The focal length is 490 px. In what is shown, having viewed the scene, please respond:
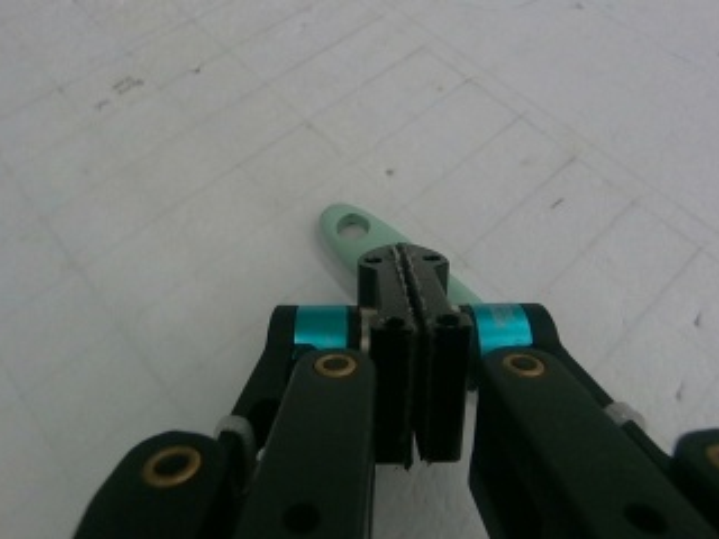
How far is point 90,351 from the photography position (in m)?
0.107

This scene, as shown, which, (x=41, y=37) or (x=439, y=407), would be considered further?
(x=41, y=37)

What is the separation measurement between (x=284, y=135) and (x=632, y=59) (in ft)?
0.374

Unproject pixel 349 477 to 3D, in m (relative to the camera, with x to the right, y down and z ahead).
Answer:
(-0.001, 0.022, 0.052)

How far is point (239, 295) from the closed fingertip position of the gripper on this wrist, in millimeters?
34

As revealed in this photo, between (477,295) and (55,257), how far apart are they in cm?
10.2

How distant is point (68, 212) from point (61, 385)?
4.5 centimetres

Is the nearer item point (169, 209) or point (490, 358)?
point (490, 358)

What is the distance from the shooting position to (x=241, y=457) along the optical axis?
0.065 m

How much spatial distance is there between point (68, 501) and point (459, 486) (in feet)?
0.246

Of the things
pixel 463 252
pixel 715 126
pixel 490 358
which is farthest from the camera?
pixel 715 126

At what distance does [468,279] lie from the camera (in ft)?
0.389

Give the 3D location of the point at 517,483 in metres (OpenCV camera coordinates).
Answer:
(0.020, 0.028, 0.063)

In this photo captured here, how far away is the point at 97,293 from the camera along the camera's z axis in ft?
0.370

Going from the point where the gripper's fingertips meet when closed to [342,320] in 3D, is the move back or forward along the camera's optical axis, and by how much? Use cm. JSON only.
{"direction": "back", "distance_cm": 2.8}

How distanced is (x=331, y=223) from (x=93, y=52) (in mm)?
98

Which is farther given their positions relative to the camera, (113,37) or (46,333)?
(113,37)

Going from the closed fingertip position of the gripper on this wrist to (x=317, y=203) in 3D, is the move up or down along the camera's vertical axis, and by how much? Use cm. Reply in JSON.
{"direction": "up", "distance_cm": 2.4}

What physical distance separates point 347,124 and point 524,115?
0.171 ft

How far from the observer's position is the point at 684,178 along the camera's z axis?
5.33 inches

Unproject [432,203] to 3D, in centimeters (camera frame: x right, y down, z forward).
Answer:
(1.9, -1.7, 12.8)

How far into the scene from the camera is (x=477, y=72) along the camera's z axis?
0.495ft

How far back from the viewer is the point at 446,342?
0.252 feet

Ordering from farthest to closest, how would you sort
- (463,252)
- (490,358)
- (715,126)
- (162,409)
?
(715,126) → (463,252) → (162,409) → (490,358)

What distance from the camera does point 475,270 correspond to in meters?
0.120

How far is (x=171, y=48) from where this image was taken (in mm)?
151

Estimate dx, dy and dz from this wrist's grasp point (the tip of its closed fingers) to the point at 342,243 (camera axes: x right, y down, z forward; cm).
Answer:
(-1.0, -1.3, 0.8)
